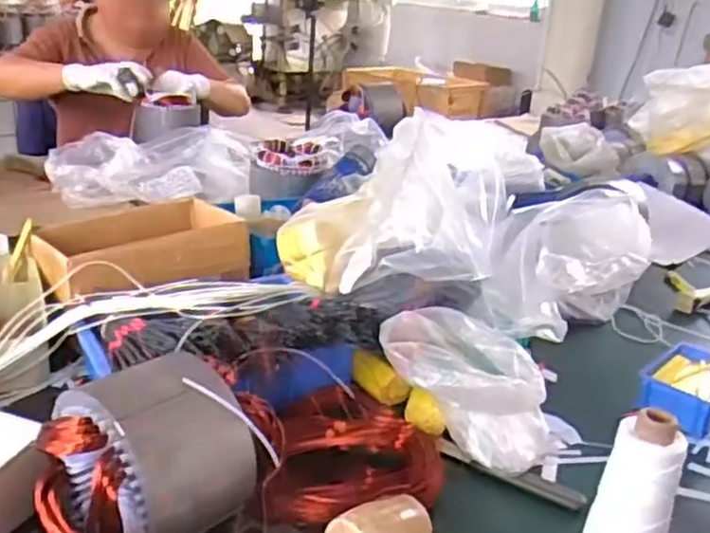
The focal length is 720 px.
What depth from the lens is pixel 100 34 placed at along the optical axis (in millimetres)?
2119

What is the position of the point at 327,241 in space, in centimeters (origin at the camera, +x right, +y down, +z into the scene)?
(-4.1, -3.8, 107.6)

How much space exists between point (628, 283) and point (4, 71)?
164.6 centimetres

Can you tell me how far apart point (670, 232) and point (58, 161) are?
1.39m

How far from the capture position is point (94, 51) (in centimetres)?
214.6

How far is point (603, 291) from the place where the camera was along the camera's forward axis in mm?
1189

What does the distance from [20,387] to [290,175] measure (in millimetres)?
695

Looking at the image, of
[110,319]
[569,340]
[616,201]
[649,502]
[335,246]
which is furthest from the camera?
[569,340]

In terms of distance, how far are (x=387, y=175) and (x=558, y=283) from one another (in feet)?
1.12

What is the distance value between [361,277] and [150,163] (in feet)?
2.61

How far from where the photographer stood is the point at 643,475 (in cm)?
57.8

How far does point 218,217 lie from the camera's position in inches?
45.39

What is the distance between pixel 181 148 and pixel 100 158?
0.17 metres

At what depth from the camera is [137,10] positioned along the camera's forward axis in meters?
2.12

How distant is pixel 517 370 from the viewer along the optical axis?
0.77 meters

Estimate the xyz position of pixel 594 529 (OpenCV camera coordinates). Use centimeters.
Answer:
(20.5, 22.4, 60.9)

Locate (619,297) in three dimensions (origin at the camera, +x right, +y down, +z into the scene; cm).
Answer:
(44.0, 5.1, 118.9)

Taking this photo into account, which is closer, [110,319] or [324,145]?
[110,319]

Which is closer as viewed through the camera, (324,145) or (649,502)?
(649,502)

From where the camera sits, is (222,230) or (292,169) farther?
(292,169)

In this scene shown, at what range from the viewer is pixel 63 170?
4.867ft

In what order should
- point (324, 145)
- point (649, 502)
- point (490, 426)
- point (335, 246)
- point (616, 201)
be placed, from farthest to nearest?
point (324, 145), point (335, 246), point (616, 201), point (490, 426), point (649, 502)

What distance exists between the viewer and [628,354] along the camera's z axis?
1.15 metres
